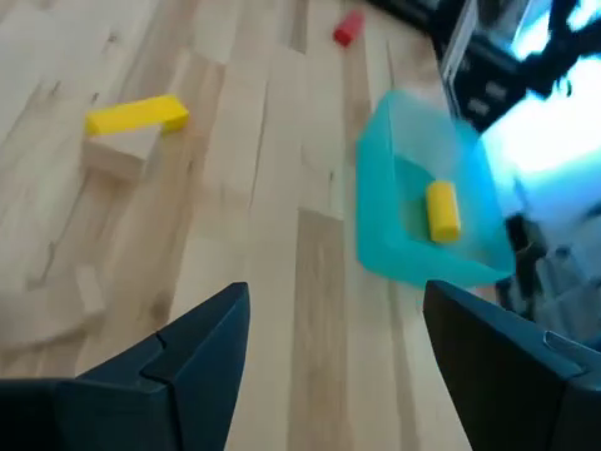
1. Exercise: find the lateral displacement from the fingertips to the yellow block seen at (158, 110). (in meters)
0.123 m to the left
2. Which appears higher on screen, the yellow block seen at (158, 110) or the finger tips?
the yellow block seen at (158, 110)
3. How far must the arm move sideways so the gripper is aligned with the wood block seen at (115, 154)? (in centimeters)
13.5 cm to the left
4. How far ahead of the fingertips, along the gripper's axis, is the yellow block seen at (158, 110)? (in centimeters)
approx. 23.6 cm
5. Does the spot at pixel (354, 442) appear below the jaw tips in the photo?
yes
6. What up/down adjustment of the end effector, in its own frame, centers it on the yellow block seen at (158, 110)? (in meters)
0.035 m up
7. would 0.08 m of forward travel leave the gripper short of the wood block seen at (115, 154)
yes
